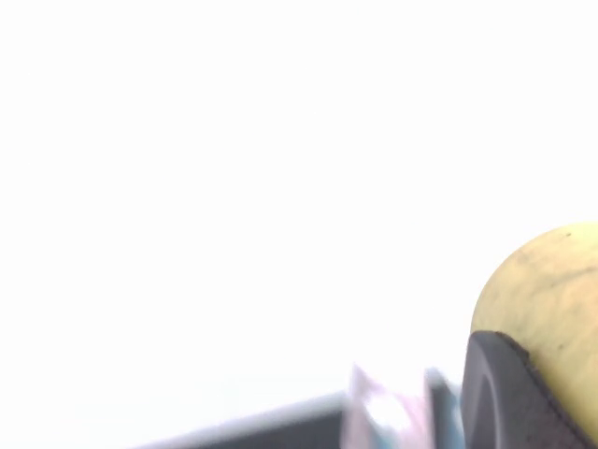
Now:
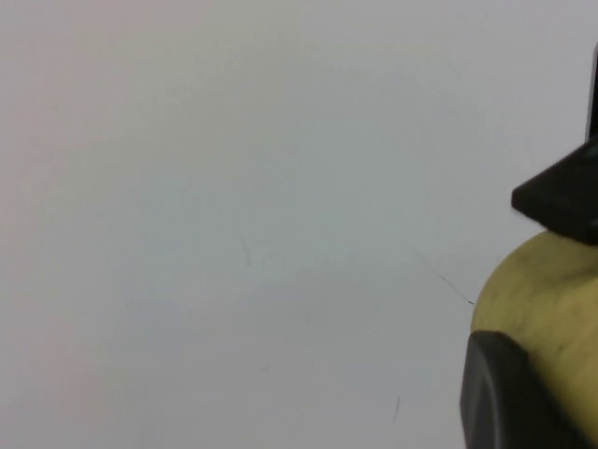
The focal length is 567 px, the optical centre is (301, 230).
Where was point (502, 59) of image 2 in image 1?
out of view
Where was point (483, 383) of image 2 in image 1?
on the gripper
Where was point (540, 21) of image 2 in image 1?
out of view
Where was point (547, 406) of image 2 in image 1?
on the gripper
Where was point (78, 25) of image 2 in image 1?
out of view
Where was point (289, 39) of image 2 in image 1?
out of view
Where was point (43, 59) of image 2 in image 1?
out of view
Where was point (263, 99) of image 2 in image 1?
out of view
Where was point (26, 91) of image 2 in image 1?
out of view
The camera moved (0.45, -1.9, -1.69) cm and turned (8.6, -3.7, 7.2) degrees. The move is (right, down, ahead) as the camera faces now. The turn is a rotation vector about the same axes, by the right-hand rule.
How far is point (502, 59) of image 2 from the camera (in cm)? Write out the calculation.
Match in image 1: out of view, so can't triangulate
Depth by eye ≈ 63.4 cm
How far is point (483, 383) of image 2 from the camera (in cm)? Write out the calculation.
Match in image 1: it moves with the camera, so can't triangulate
Depth by eye ≈ 10.1 cm
